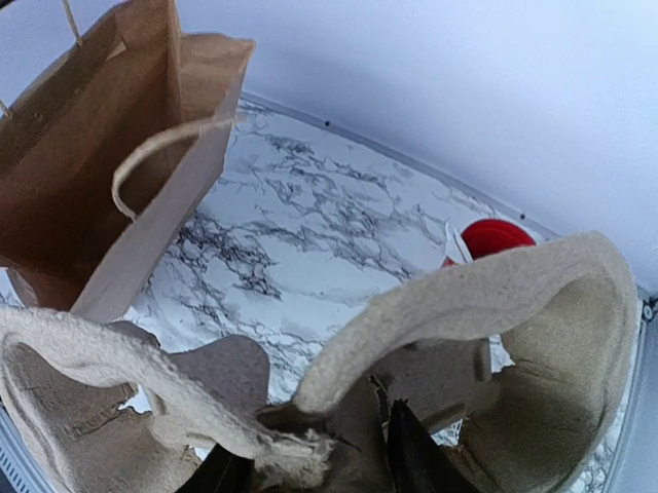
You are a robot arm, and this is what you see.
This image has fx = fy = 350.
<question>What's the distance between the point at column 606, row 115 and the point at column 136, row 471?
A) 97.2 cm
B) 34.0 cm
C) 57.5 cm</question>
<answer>C) 57.5 cm</answer>
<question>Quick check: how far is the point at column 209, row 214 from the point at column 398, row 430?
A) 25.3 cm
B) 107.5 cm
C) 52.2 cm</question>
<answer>C) 52.2 cm</answer>
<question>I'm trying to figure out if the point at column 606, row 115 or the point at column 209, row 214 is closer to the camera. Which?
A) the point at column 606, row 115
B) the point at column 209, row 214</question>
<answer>A) the point at column 606, row 115</answer>
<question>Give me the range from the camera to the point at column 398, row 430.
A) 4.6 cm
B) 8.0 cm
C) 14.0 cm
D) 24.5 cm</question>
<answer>B) 8.0 cm</answer>
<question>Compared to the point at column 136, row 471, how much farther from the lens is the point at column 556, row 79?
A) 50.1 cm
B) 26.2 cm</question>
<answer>B) 26.2 cm</answer>
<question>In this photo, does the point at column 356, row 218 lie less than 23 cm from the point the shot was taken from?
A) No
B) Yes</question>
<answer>A) No</answer>
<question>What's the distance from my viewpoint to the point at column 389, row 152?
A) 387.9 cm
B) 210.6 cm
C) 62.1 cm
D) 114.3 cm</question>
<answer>C) 62.1 cm</answer>
